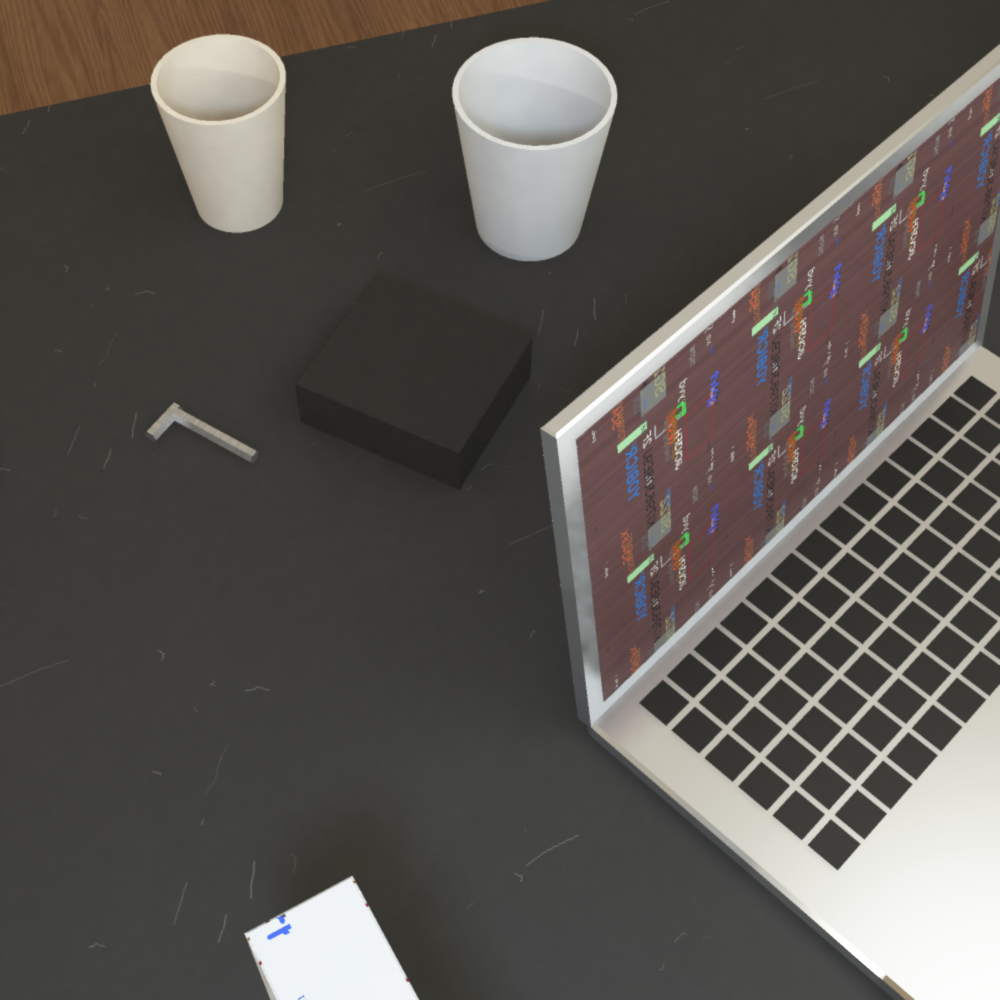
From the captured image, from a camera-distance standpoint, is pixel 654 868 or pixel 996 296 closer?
pixel 654 868

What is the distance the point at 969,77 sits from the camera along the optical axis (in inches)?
25.05

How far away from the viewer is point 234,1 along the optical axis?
84.73 inches

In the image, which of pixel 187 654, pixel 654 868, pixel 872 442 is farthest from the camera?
pixel 872 442

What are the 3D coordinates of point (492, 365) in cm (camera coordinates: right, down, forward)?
(-0.4, -6.7, 75.4)

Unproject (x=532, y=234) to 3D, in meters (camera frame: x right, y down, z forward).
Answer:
(0.018, -0.144, 0.816)

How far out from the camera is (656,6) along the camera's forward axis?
3.156 feet

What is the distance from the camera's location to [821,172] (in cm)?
88.1

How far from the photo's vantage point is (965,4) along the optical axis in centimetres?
96.9

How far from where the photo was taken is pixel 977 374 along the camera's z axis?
2.572 feet

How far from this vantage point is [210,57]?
81.1cm

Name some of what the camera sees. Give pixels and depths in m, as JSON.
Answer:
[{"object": "cup", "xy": [532, 110], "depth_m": 0.830}]

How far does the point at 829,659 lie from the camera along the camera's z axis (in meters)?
0.688

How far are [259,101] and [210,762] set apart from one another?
1.221 ft

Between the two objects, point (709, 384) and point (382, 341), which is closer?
point (709, 384)

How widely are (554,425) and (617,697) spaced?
0.616 feet

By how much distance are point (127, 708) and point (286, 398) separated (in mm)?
187
